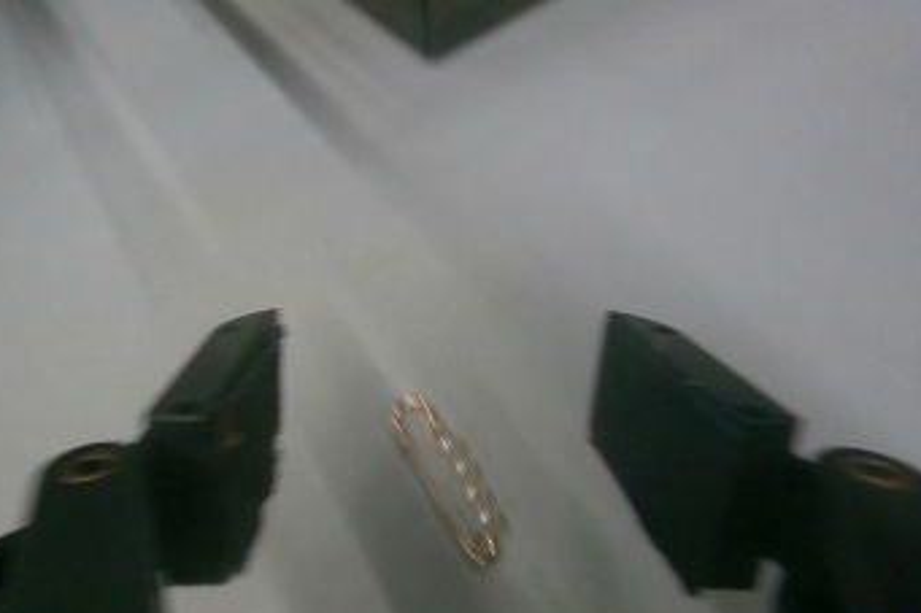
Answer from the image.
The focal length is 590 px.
[request] Is the safety pin at pixel (457, 492) small enough across to fit a 23mm opening? (yes/no)
[reply] yes
[request] In this picture, how far from the camera is the safety pin at pixel (457, 492)? Tell me briefly.
[reply] Its depth is about 126mm.
[request] how long is the safety pin at pixel (457, 492) actually, not in the image
Tell me briefly.
[reply] 39mm or so.
